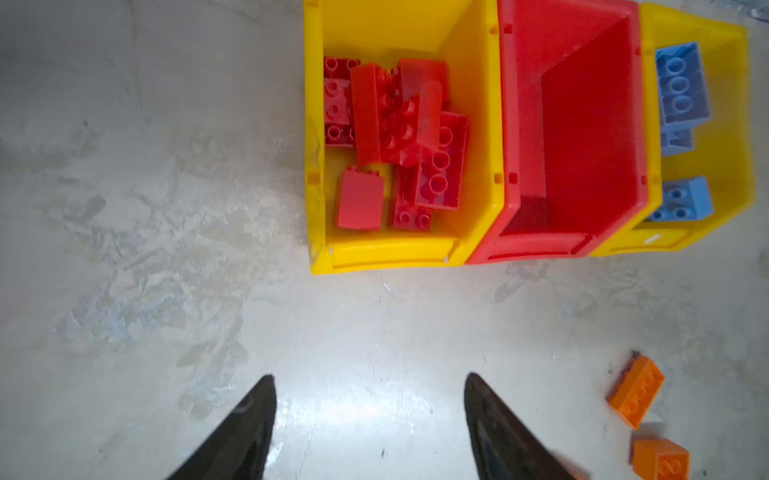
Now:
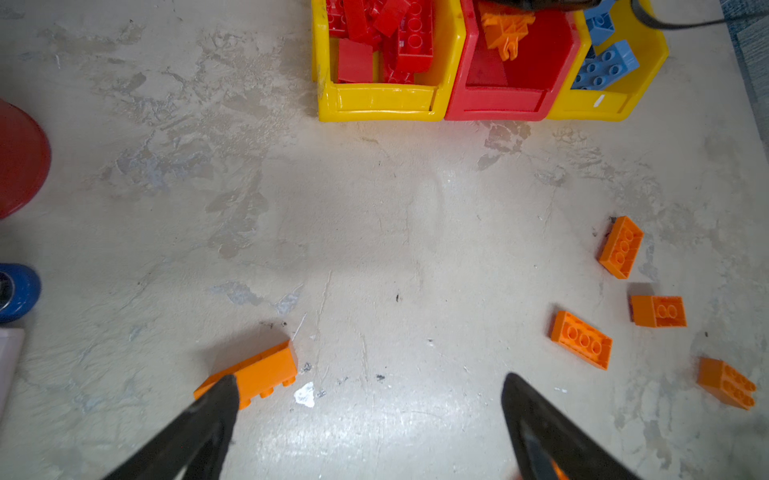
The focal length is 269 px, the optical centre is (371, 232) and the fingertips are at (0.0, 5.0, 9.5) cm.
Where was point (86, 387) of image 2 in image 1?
out of view
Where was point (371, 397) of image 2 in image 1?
out of view
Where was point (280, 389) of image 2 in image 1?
out of view
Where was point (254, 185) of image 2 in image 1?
[233, 333]
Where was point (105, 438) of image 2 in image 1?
out of view
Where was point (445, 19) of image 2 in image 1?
[480, 174]
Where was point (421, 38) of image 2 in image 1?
[447, 180]
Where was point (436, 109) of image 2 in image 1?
[455, 259]
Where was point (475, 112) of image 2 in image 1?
[503, 257]
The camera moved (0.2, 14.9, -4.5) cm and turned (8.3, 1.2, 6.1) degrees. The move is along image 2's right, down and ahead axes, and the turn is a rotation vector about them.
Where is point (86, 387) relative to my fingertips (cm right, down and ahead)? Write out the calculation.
In image 1: out of view, so can't triangulate
Depth by eye ≈ 18.5 cm
Right of the camera ≈ -19.6 cm
Down from the camera ≈ 10.1 cm
Offset = (right, down, depth) - fingertips = (-19.6, 10.1, 18.5) - (0.0, 5.0, 9.5) = (-19.6, 5.1, 9.0) cm
Would the fingertips close on that exact spot? no
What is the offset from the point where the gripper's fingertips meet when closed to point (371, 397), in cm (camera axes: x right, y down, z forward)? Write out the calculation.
In image 1: out of view, so can't triangulate
Depth by eye ≈ 22.7 cm
Right of the camera ≈ 0.0 cm
Down from the camera ≈ 13.0 cm
Offset = (right, down, depth) - fingertips = (0.0, 13.0, 22.7) - (0.0, 5.0, 9.5) = (0.0, 8.0, 13.2) cm
Would the fingertips close on that exact spot? no
